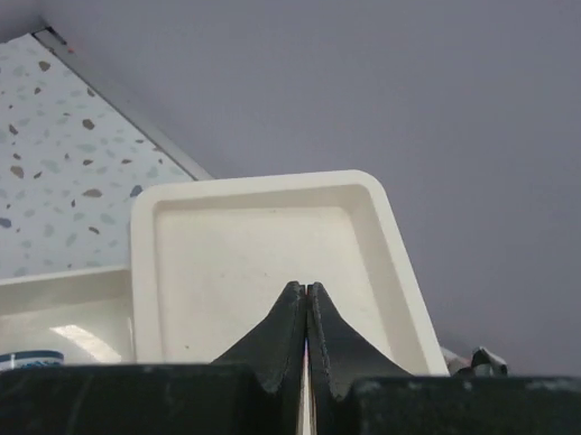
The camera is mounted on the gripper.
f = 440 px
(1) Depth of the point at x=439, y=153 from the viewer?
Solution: 42.3cm
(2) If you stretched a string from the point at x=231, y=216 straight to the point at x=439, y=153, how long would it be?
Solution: 21.3cm
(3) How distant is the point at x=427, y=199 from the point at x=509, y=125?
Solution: 11.9cm
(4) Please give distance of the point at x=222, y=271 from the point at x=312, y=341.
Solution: 23.7cm
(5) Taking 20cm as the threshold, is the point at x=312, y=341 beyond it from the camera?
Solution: no
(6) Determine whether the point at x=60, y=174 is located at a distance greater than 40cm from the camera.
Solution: yes
